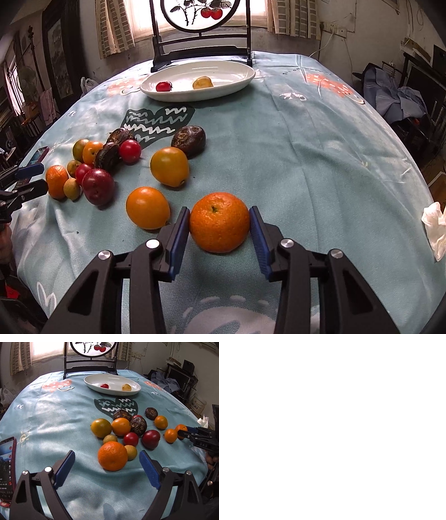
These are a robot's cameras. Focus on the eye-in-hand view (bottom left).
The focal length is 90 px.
* **camera-to-yellow fruit near column 126, row 387 distance:** 31.9 centimeters
* **measured depth of pixel column 66, row 459:** 8.6 centimeters
* **the big orange near column 112, row 456 distance to camera:** 12.1 centimeters
